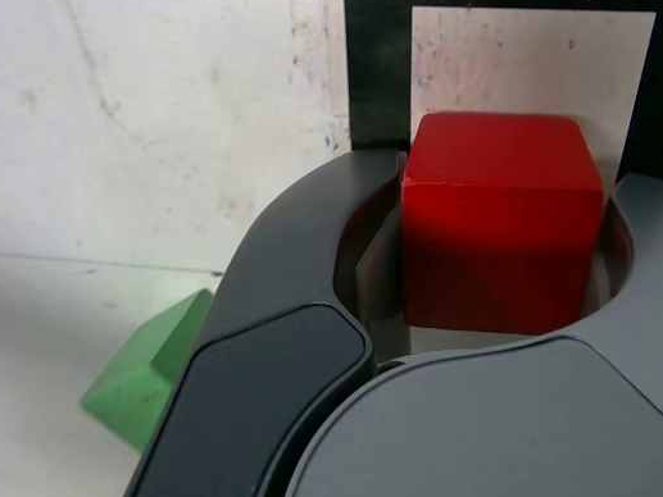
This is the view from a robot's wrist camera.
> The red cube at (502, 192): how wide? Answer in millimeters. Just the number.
39
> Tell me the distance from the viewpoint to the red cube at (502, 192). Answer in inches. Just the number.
3.8
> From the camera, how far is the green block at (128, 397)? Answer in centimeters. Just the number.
16.3
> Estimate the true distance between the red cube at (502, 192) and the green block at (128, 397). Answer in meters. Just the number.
0.142
